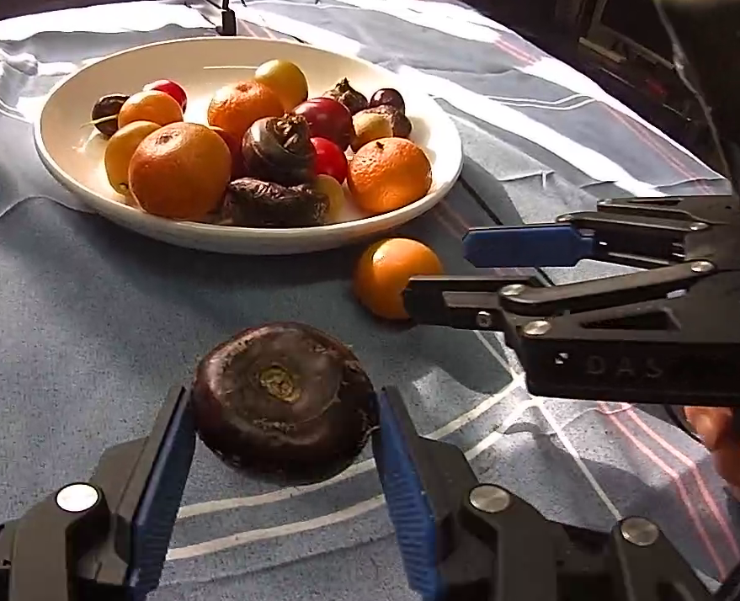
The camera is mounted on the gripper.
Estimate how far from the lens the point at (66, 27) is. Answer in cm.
43.5 cm

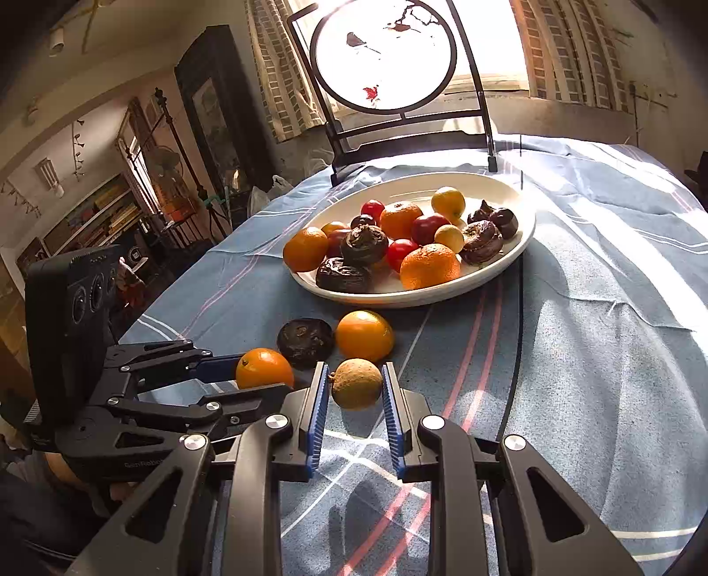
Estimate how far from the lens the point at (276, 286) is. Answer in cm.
30.3 cm

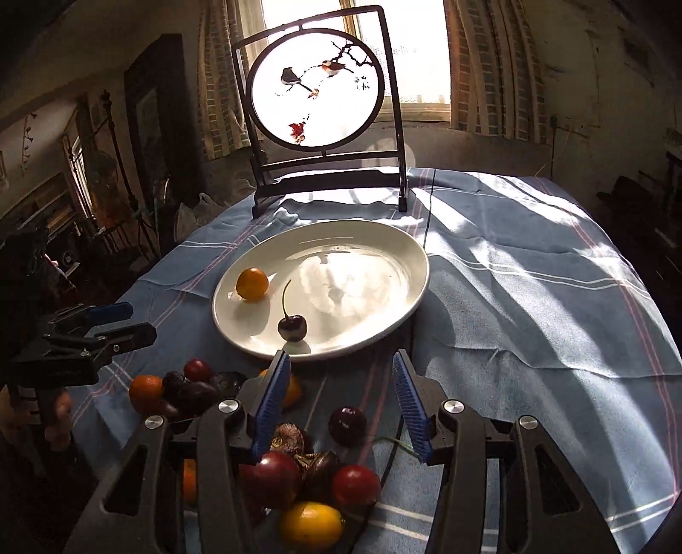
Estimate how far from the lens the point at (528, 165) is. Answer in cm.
83.7 cm

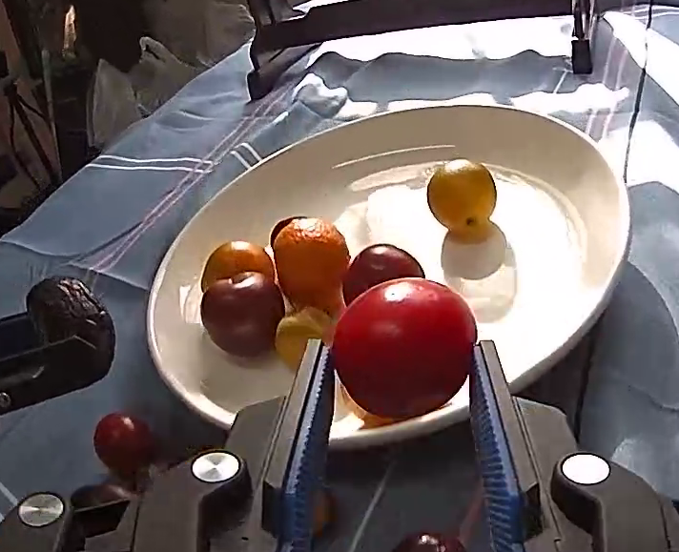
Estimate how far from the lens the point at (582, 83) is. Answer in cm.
42.7 cm

